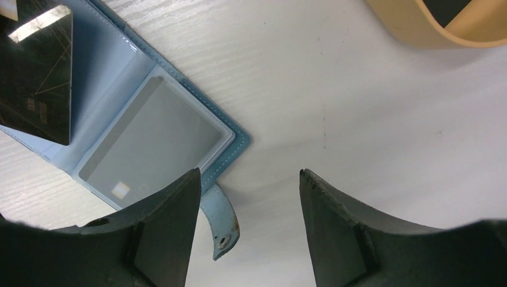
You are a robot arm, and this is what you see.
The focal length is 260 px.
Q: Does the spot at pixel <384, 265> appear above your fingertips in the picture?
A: No.
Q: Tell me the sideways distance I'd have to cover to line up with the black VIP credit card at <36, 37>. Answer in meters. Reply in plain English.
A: The horizontal offset in the image from the tool tip to the black VIP credit card at <36, 37> is 0.101 m to the left.
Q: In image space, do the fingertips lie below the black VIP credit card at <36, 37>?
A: Yes.
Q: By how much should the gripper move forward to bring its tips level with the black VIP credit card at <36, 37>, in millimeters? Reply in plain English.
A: The axial distance from the jaws to the black VIP credit card at <36, 37> is 35 mm.
